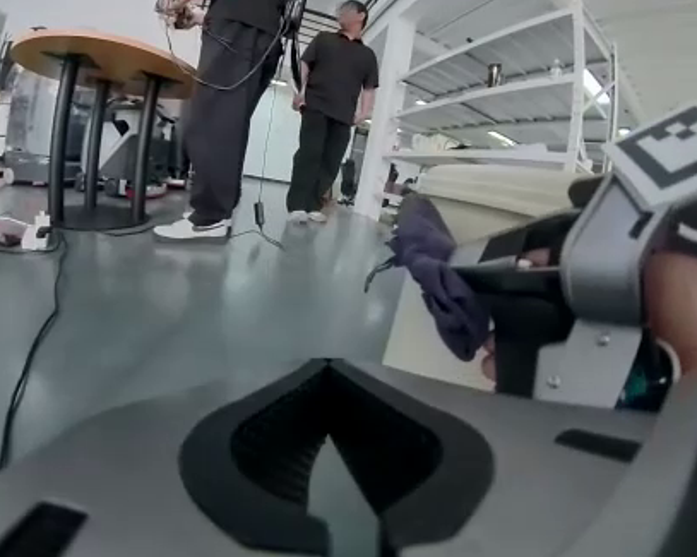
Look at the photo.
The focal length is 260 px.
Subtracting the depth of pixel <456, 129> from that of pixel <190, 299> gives -169.6 cm.
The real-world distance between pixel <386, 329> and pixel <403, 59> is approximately 291.1 cm.
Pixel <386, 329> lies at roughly 72.4 cm from the camera.
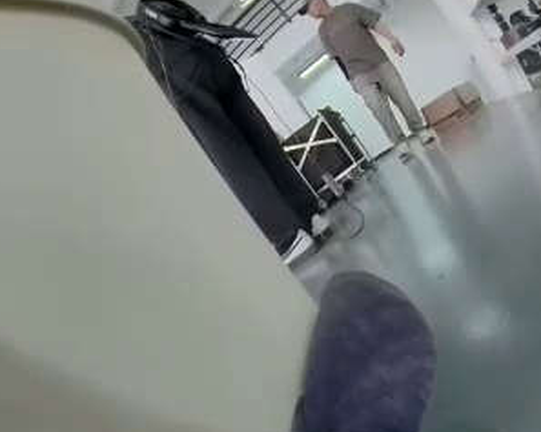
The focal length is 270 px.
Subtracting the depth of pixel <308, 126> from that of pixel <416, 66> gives 186.2 cm.
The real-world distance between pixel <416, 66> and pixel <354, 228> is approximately 489.1 cm.
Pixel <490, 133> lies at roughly 93.9 cm from the camera.
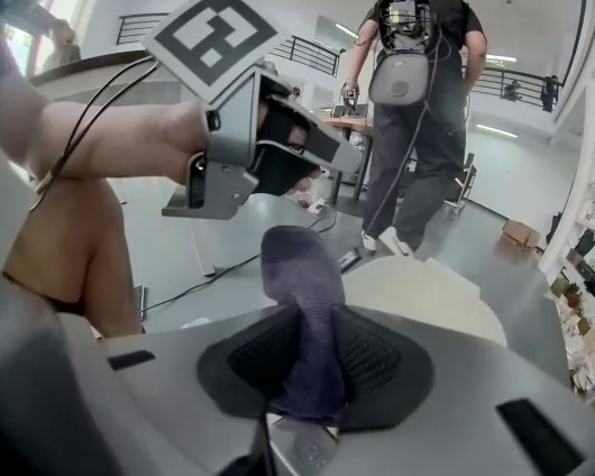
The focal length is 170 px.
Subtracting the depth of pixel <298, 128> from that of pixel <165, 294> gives 43.1 cm.
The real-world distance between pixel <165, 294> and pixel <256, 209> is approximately 88.8 cm.
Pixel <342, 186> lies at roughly 228.5 cm from the camera.
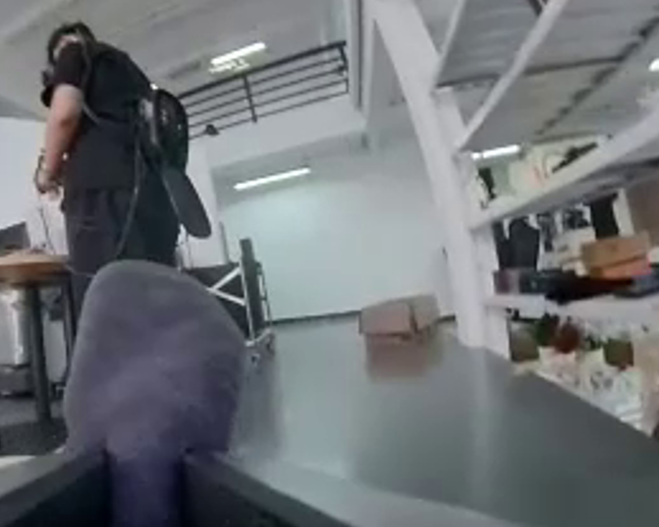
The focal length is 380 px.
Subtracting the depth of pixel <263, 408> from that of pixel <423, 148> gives 91.3 cm.
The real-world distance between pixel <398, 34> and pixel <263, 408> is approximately 244.6 cm.
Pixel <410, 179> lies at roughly 573.2 cm from the camera.
